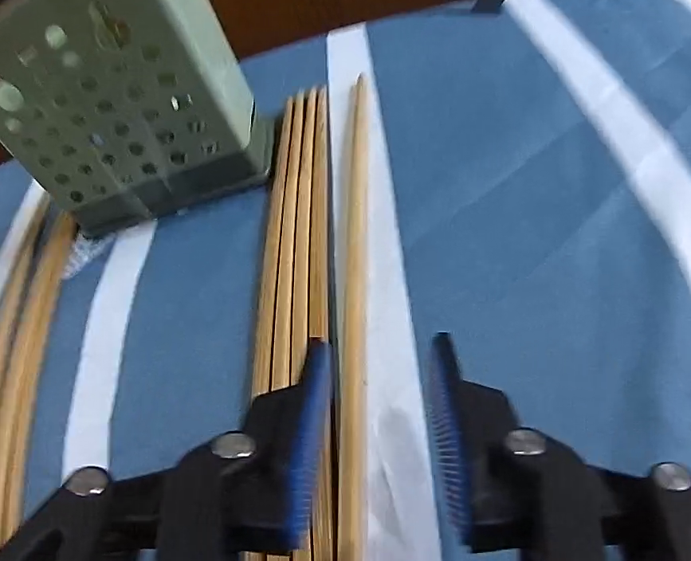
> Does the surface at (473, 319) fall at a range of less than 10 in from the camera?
Yep
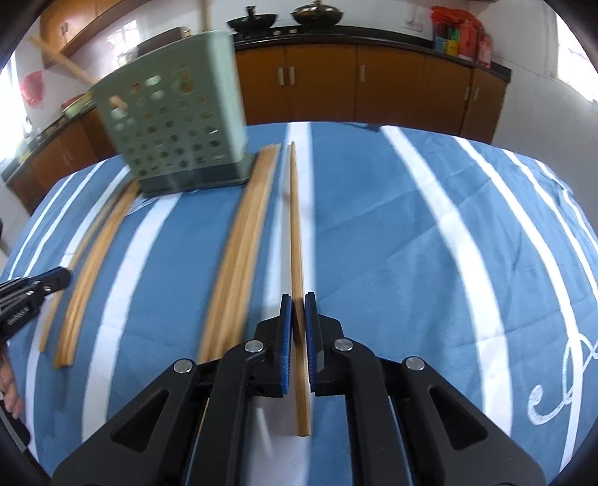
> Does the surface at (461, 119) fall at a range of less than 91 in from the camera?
Yep
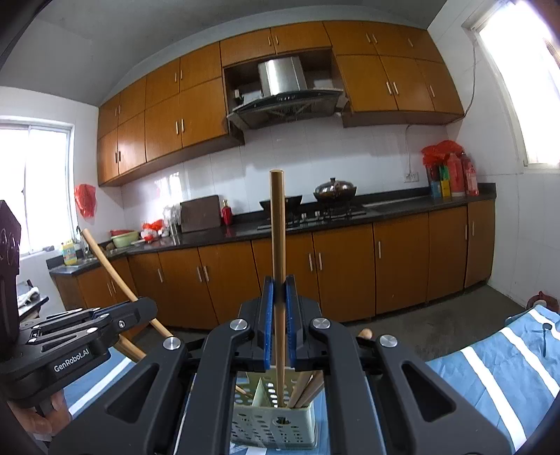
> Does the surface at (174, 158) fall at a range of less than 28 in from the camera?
Nope
